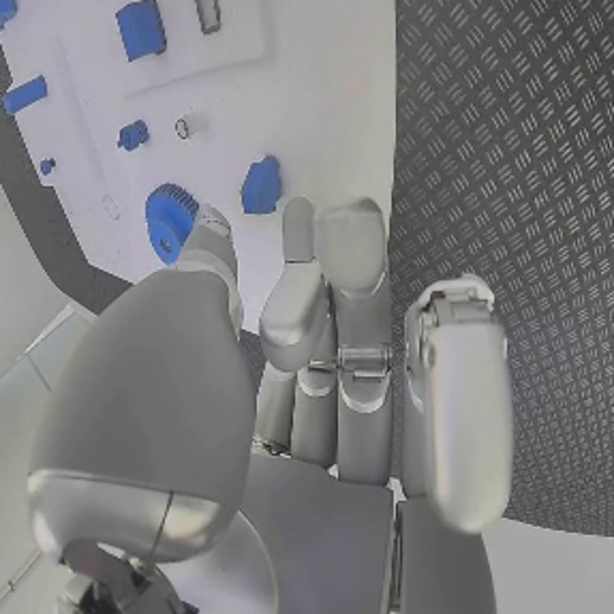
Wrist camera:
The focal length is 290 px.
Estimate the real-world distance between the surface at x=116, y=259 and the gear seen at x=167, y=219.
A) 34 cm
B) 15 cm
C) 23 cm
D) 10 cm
B) 15 cm
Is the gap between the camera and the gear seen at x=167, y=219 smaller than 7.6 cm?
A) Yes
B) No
B) No
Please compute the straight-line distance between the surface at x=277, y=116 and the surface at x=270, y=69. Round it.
2 cm
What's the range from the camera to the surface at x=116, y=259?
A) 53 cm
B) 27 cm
B) 27 cm
